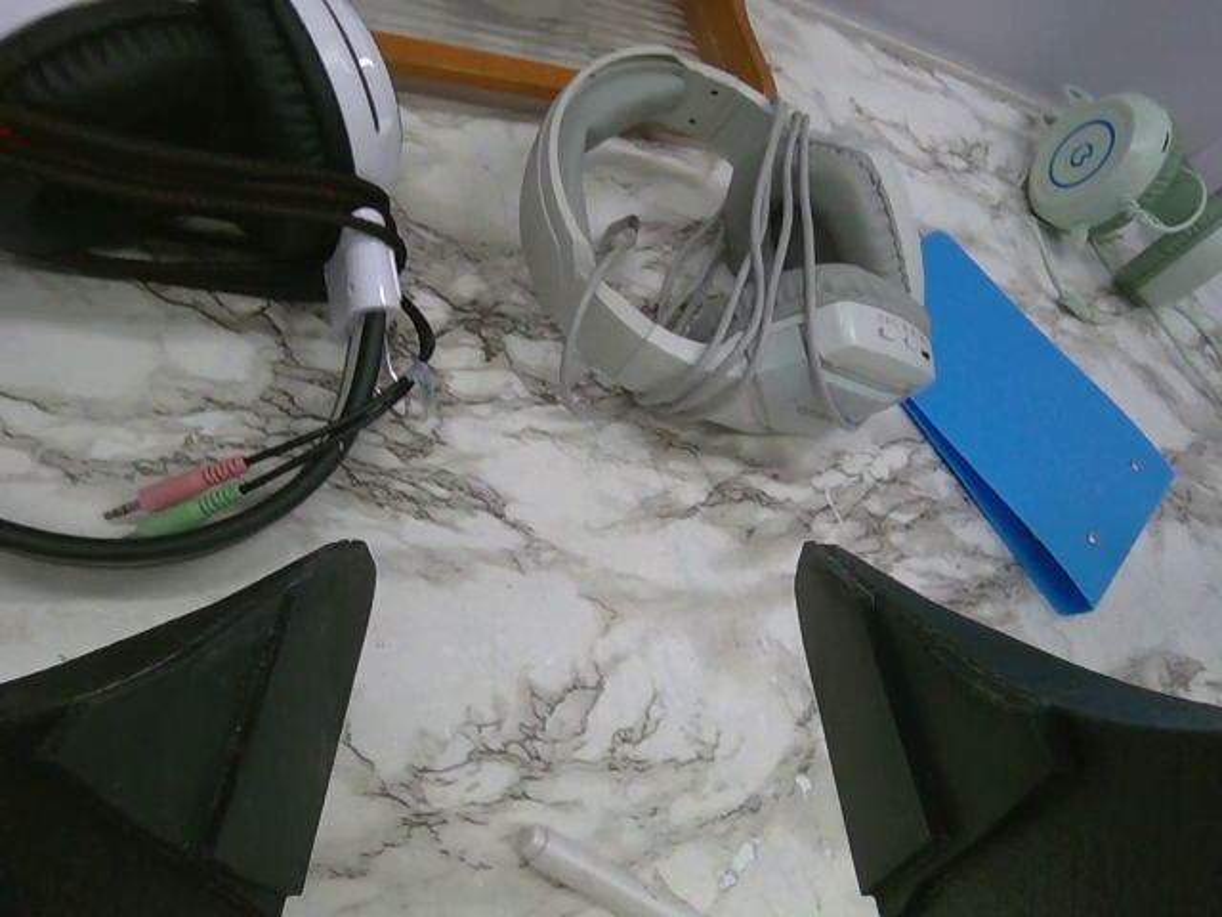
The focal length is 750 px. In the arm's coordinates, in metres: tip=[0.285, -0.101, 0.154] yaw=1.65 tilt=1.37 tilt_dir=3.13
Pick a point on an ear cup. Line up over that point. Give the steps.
Ear cup: pixel (298, 128)
Spot straight below the gripper: (429, 687)
Error right in the image ≈ -0.077 m
Error up in the image ≈ 0.150 m
Image right, in the arm's axes = (cos(yaw), sin(yaw)) = (cos(1.65), sin(1.65)) = (-0.079, 0.997)
Image up, in the arm's axes = (-sin(yaw), cos(yaw)) = (-0.997, -0.079)
Move = error right * image right + error up * image up = -0.077 * (-0.079, 0.997) + 0.150 * (-0.997, -0.079) = (-0.143, -0.089) m
New position = tip + move = (0.285, -0.101) + (-0.143, -0.089) = (0.142, -0.190) m
Distance to move = sqrt((-0.143)^2 + (-0.089)^2) = 0.168 m
Already lined up (within 0.02 m)? 0.168 >= 0.02, so no
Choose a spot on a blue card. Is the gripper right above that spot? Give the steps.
Blue card: pixel (1054, 463)
Spot straight below the gripper: (429, 687)
Error right in the image ≈ 0.356 m
Error up in the image ≈ 0.156 m
Image right, in the arm's axes = (cos(yaw), sin(yaw)) = (cos(1.65), sin(1.65)) = (-0.079, 0.997)
Image up, in the arm's axes = (-sin(yaw), cos(yaw)) = (-0.997, -0.079)
Move = error right * image right + error up * image up = 0.356 * (-0.079, 0.997) + 0.156 * (-0.997, -0.079) = (-0.184, 0.343) m
New position = tip + move = (0.285, -0.101) + (-0.184, 0.343) = (0.101, 0.242) m
Distance to move = sqrt((-0.184)^2 + 0.343^2) = 0.389 m
Lined up (within 0.02 m)? 0.389 >= 0.02, so no
